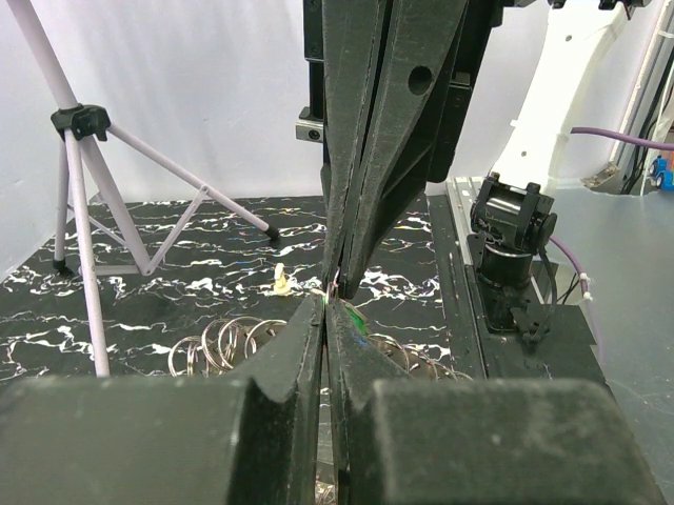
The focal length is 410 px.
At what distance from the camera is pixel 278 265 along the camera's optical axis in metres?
0.584

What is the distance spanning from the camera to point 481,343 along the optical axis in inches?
19.11

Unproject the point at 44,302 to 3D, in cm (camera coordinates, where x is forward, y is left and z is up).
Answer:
(62.1, 43.3, -7.1)

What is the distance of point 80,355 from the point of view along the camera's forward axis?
526mm

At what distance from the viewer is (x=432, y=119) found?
16.0 cm

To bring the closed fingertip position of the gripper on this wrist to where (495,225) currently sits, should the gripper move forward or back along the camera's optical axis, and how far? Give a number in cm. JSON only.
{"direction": "forward", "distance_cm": 33.1}

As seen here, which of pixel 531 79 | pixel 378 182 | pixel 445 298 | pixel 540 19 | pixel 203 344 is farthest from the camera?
pixel 531 79

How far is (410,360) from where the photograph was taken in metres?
0.471

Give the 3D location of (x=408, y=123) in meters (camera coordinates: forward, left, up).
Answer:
(0.141, -0.027, 0.045)

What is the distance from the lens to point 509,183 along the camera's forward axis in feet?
1.521

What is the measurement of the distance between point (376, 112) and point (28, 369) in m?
0.575

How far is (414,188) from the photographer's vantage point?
184 mm

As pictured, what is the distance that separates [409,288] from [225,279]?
271 millimetres

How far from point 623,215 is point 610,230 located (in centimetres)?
5.8

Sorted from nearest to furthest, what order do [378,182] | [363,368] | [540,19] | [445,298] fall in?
[363,368]
[378,182]
[445,298]
[540,19]

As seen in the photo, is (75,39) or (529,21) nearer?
(529,21)

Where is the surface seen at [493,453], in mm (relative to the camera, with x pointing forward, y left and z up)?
(30, -12, -15)

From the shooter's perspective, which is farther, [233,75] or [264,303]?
[233,75]

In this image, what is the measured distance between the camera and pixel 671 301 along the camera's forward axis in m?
0.505

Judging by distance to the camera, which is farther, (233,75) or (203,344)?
(233,75)

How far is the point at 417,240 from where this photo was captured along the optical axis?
65.6 centimetres

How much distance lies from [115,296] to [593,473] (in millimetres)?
679

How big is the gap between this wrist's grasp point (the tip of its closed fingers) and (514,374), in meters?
0.371

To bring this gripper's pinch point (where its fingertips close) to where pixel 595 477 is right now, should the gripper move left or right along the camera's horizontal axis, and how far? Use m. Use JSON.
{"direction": "right", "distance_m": 0.021}

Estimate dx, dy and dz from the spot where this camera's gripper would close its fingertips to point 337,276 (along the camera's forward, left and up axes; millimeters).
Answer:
(3, -5, 11)

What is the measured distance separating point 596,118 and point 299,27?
0.518 meters

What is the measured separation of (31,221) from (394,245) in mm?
651
